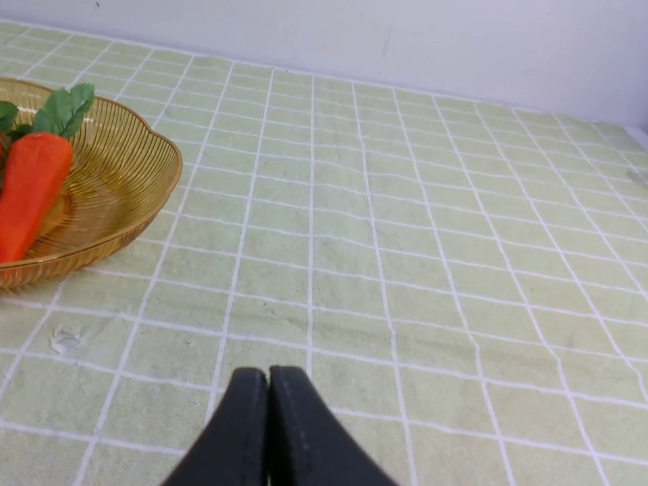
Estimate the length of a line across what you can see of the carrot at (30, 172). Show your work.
Physical span ≈ 3.7 cm
Endpoints: (6, 164), (63, 183)
Apparent span = √((63 − 6)² + (183 − 164)²) = 60 px
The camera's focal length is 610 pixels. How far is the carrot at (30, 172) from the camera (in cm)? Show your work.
Distance from the camera = focal length × physical span ÷ apparent span = 610 × 3.7 ÷ 60 = 37.6 cm
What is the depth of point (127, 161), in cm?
45.7
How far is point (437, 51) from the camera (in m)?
0.714
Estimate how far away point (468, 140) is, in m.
0.630
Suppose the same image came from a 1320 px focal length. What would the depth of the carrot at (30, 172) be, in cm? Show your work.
Distance from the camera = focal length × physical span ÷ apparent span = 1320 × 3.7 ÷ 60 = 81.4 cm
